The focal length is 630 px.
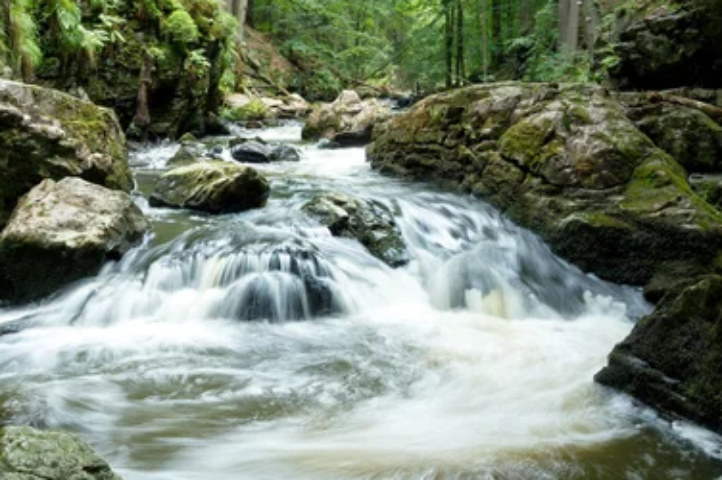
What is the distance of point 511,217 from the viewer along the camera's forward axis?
8.75 meters

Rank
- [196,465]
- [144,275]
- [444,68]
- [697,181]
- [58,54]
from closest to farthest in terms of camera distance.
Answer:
[196,465] < [144,275] < [697,181] < [58,54] < [444,68]

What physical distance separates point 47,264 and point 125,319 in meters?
1.01

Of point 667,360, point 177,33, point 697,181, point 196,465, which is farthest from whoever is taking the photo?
point 177,33

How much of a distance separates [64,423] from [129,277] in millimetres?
2786

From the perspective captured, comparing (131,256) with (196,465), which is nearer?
(196,465)

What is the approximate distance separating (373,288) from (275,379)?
88.4 inches

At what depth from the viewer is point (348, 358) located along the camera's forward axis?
220 inches

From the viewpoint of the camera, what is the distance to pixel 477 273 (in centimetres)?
737

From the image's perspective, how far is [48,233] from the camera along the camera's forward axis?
20.1 ft

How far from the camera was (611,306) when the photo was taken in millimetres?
6855

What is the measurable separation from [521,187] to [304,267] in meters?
3.38

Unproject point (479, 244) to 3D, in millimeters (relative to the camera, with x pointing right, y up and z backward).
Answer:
(1460, -71, -8190)

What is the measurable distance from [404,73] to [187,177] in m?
25.2

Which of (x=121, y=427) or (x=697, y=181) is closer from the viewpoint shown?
(x=121, y=427)

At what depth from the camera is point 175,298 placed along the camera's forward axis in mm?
6504

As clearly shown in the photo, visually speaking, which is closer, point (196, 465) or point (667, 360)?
point (196, 465)

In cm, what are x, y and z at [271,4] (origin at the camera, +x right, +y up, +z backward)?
(-448, 1157, -3128)

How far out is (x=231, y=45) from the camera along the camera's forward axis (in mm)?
17461

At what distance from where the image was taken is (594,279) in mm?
7300

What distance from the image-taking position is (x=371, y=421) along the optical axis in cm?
439

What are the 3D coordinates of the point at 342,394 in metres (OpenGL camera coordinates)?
(-0.15, -1.20, -4.86)

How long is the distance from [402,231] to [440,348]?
2.91 m
